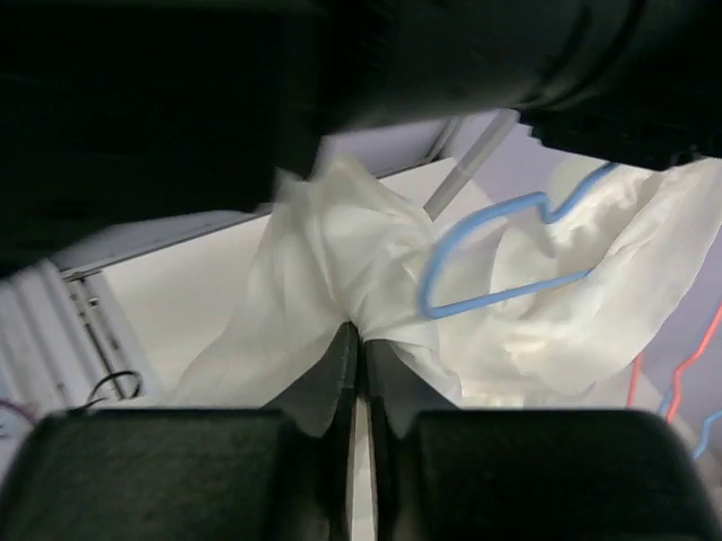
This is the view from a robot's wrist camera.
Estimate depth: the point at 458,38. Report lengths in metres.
0.08 metres
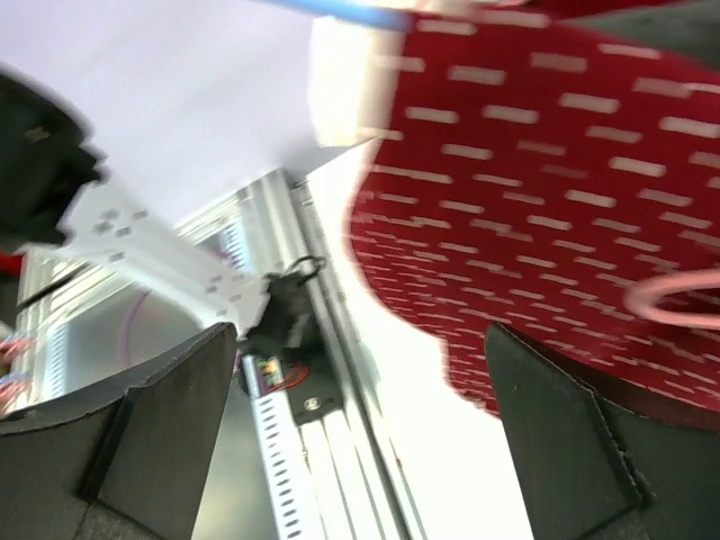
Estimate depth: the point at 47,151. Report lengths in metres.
0.25 metres
